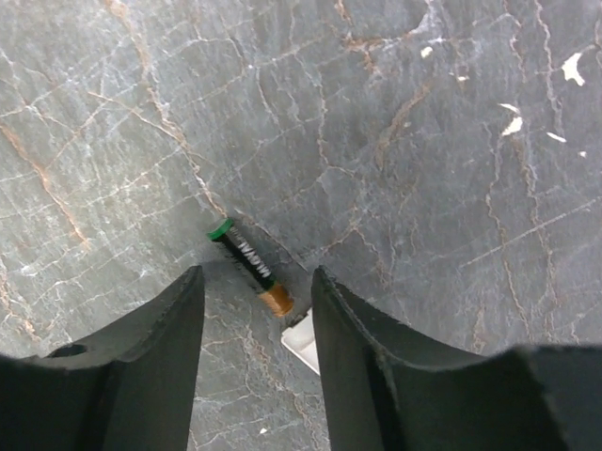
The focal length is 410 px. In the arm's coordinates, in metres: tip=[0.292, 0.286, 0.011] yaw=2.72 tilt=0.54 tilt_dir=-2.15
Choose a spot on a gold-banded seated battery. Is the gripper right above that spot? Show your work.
Gold-banded seated battery: pixel (224, 234)
Going straight down, the gripper lands at: (257, 268)
Offset right in the image ~ -0.012 m
Offset up in the image ~ 0.014 m
Image right, in the arm's axes = (cos(yaw), sin(yaw)) = (cos(2.72), sin(2.72)) = (-0.912, 0.409)
Image up, in the arm's axes = (-sin(yaw), cos(yaw)) = (-0.409, -0.912)
Move = offset right * image right + offset up * image up = -0.012 * (-0.912, 0.409) + 0.014 * (-0.409, -0.912) = (0.005, -0.018) m
Goal = tip + move = (0.292, 0.286) + (0.005, -0.018) = (0.297, 0.268) m
Distance to move = sqrt(0.005**2 + (-0.018)**2) = 0.019 m
Lined up (within 0.02 m)? 0.019 < 0.02, so yes
